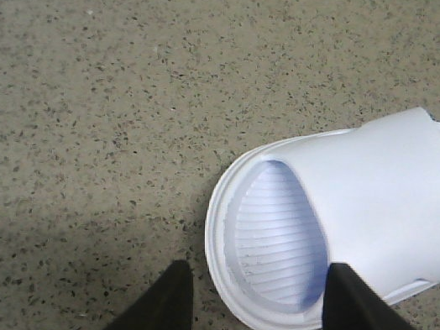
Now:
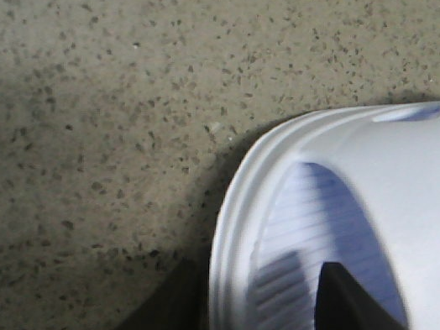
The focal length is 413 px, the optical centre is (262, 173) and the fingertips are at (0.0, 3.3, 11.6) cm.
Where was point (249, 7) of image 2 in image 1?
[243, 83]
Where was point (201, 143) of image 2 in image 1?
[211, 160]
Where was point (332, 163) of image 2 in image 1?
[283, 157]
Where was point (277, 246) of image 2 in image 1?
[251, 209]
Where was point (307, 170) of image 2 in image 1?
[272, 166]
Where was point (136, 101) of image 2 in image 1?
[172, 137]
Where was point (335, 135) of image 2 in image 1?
[288, 144]
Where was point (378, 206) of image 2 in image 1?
[308, 176]
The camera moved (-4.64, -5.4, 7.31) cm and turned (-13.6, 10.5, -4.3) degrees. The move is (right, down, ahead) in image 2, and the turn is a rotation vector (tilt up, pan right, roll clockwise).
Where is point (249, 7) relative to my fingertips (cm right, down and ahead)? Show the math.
Same point in image 1: (243, 83)
Lens distortion: small
Corrected for the turn = (243, 83) rotated by (13.6, -10.5, 4.3) degrees = (172, -36)
Disparity in x = 172 - 249 = -77 px
Pixels from centre = 172 - 262 = -90 px
Depth = (focal length * move right - pixels from centre * move ahead) / disparity = (413 * (-4.64) - (-90) * 7.31) / (-77) = (-1916.32 - (-657.9)) / (-77) = -1258.42 / (-77) = 16.3 cm
Right of the camera = (x - centre x) * depth / focal length = (249 - 262) * 16.3 / 413 = -0.5 cm
Down from the camera = (y - centre y) * depth / focal length = (7 - 173) * 16.3 / 413 = -6.6 cm
From the fingertips = (right, down, depth) - fingertips = (-0.5, -6.6, 16.3) - (0.0, 3.3, 11.6) = (-0.5, -9.9, 4.7) cm
If I closed now, would that point be between the fingertips? no
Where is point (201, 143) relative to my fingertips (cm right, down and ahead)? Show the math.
Same point in image 1: (211, 160)
Lens distortion: small
Corrected for the turn = (211, 160) rotated by (13.6, -10.5, 4.3) degrees = (133, 49)
Disparity in y = 49 - 143 = -94 px
Pixels from centre = 49 - 173 = -124 px
Depth = (focal length * move down - pixels from centre * move ahead) / disparity = (413 * (-5.4) - (-124) * 7.31) / (-94) = (-2230.2 - (-906.44)) / (-94) = -1323.76 / (-94) = 14.1 cm
Right of the camera = (x - centre x) * depth / focal length = (201 - 262) * 14.1 / 413 = -2.1 cm
Down from the camera = (y - centre y) * depth / focal length = (143 - 173) * 14.1 / 413 = -1.0 cm
From the fingertips = (right, down, depth) - fingertips = (-2.1, -1.0, 14.1) - (0.0, 3.3, 11.6) = (-2.1, -4.3, 2.5) cm
If I closed now, would that point be between the fingertips? no
